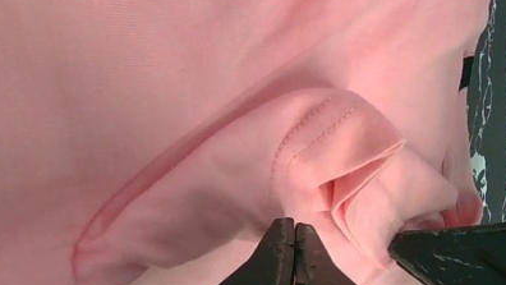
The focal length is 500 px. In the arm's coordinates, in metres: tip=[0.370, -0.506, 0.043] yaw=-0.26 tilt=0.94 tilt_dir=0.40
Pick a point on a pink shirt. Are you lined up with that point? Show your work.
Pink shirt: at (148, 15)
Going straight down, the gripper lands at: (295, 237)
Error right in the image ≈ -0.032 m
Error up in the image ≈ 0.063 m
Image right, in the arm's axes = (cos(yaw), sin(yaw)) = (cos(-0.26), sin(-0.26)) = (0.966, -0.257)
Image up, in the arm's axes = (-sin(yaw), cos(yaw)) = (0.257, 0.966)
Move = error right * image right + error up * image up = -0.032 * (0.966, -0.257) + 0.063 * (0.257, 0.966) = (-0.015, 0.069) m
New position = tip + move = (0.370, -0.506) + (-0.015, 0.069) = (0.355, -0.437) m
Length of the move = sqrt((-0.015)^2 + 0.069^2) = 0.071 m
Lined up (within 0.02 m)? 0.071 >= 0.02, so no
